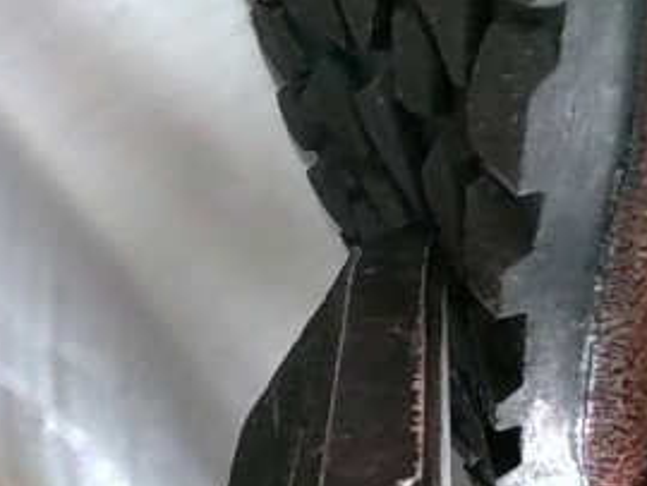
farther of pixel (561, 34) and pixel (427, 140): pixel (427, 140)
pixel (255, 25) or the shoe near (504, 10) farther away: pixel (255, 25)
pixel (636, 298) distance to camera: 0.075 metres
pixel (621, 477) distance from viewpoint: 0.089 metres
lens-to-pixel (365, 465) distance: 0.064 metres
